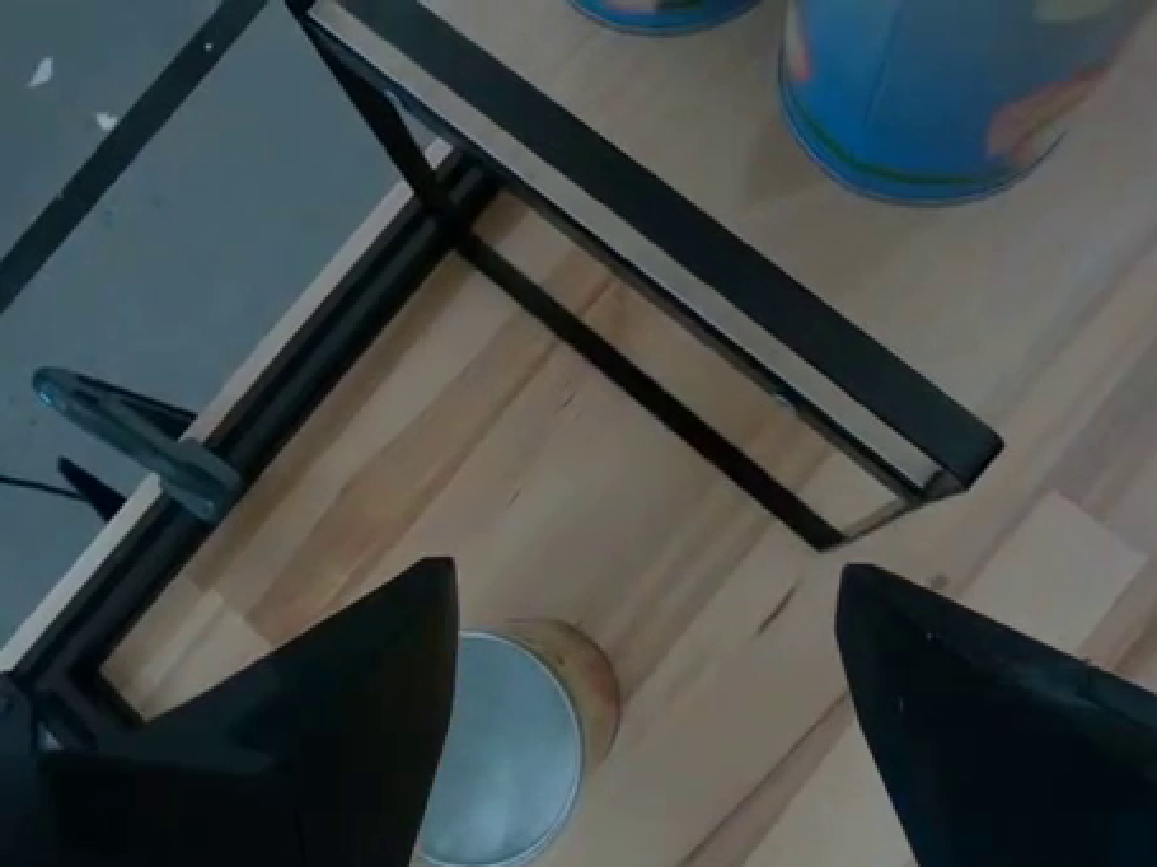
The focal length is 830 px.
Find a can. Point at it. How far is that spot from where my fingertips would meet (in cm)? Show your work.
Where the fingertips would meet: pixel (666, 609), depth ≈ 11.0 cm
Can: pixel (937, 87), depth ≈ 14.5 cm
Forward = object depth - fingertip depth = 14.5 - 11.0 = 3.5 cm
Right of the fingertips ≈ 5.1 cm
Down from the fingertips ≈ -8.6 cm
Distance = √(forward² + right² + down²) = √(3.5² + 5.1² + (-8.6)²) = 10.6 cm
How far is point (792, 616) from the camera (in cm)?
31.6
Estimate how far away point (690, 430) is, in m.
0.333
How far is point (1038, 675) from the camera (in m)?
0.073
